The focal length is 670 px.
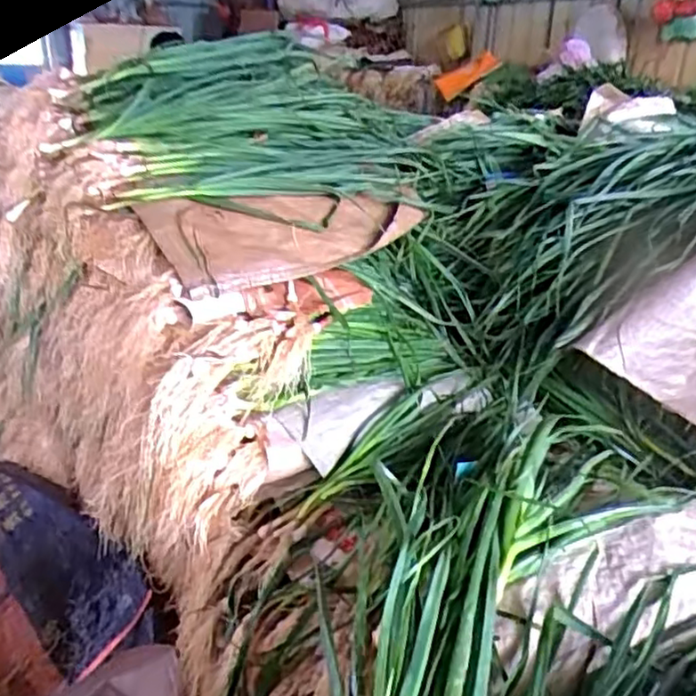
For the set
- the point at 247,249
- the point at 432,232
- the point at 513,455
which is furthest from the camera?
the point at 432,232

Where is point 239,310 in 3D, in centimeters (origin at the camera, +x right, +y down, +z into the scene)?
(-14.8, -5.2, 91.7)

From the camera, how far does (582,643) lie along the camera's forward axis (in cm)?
56.1

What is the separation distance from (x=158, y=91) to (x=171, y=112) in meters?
0.057

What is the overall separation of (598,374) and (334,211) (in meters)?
0.489

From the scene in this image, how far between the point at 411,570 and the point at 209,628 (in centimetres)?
29.1

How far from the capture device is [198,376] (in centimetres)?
80.6

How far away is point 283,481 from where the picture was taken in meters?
0.805

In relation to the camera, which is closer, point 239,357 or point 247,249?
point 239,357

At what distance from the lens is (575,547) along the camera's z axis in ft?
2.140

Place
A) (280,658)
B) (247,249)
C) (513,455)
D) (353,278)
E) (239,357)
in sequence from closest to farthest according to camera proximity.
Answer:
(280,658) → (513,455) → (239,357) → (247,249) → (353,278)

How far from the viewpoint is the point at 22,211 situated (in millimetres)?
937

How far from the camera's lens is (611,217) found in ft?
3.481

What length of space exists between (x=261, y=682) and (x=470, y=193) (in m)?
0.874

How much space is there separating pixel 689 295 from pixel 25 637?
1.029 metres

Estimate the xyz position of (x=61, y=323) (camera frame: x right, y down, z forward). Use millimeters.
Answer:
(-419, -36, 981)

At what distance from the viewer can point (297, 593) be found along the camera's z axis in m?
0.698

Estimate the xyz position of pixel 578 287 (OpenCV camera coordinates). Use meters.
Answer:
(0.365, -0.096, 1.060)

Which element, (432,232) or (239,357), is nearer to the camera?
(239,357)

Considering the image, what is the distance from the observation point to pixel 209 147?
102.6 cm

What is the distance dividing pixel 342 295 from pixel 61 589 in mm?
581

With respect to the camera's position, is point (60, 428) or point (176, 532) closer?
point (176, 532)

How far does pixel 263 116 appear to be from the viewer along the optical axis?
1.113 metres
